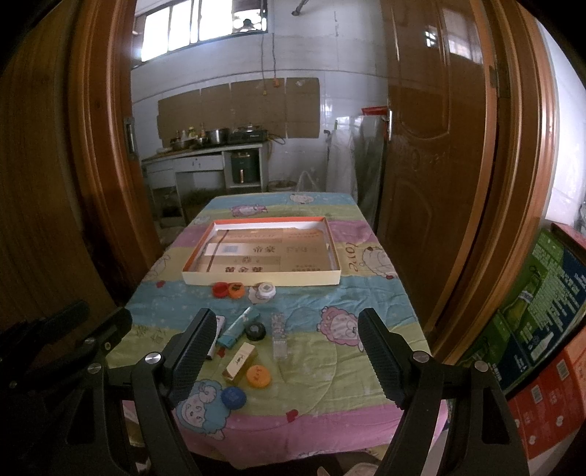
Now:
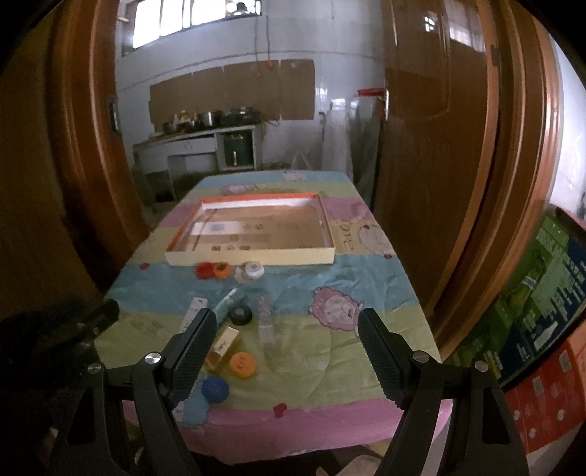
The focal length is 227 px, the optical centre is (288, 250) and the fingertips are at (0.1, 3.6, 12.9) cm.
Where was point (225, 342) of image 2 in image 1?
[242, 356]
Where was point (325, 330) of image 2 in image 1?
[331, 345]
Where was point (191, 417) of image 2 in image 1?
[209, 422]
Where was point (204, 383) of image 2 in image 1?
[224, 392]
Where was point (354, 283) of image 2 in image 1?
[358, 303]
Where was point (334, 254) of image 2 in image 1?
[340, 276]
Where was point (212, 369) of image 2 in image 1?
[230, 380]
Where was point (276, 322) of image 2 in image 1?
[288, 339]
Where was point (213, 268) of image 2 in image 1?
[228, 288]
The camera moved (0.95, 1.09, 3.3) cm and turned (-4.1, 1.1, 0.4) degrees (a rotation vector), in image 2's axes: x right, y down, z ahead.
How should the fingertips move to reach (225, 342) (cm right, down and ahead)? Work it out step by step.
Same point in image 1: (242, 356)
Lens distortion: small
Corrected for the turn = (242, 356) rotated by (4.1, -1.1, -0.4) degrees = (240, 338)
Shift in x = 240 - 225 = 15 px
Pixels from centre = 240 - 288 = -48 px
Depth = (focal length × move right - pixels from centre × move ahead) / shift = (227 × 0.95 - (-48) × 3.3) / 15 = (215.65 - (-158.4)) / 15 = 374.05 / 15 = 24.9 cm
Right of the camera ≈ -7.6 cm
Down from the camera ≈ 11.1 cm
From the fingertips = (right, down, depth) - fingertips = (-7.6, 11.1, 24.9) - (0.1, 3.6, 12.9) = (-7.7, 7.5, 12.0) cm
If I closed now, would that point be between the fingertips? no
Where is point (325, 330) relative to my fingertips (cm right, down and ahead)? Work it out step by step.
Same point in image 1: (331, 345)
Lens distortion: small
Corrected for the turn = (331, 345) rotated by (4.1, -1.1, -0.4) degrees = (326, 326)
Shift in y = 326 - 330 = -4 px, too small to triangulate
Depth ≈ 27.5 cm
Right of the camera ≈ 4.6 cm
Down from the camera ≈ 10.2 cm
From the fingertips = (right, down, depth) - fingertips = (4.6, 10.2, 27.5) - (0.1, 3.6, 12.9) = (4.5, 6.6, 14.6) cm
If I closed now, would that point be between the fingertips? no
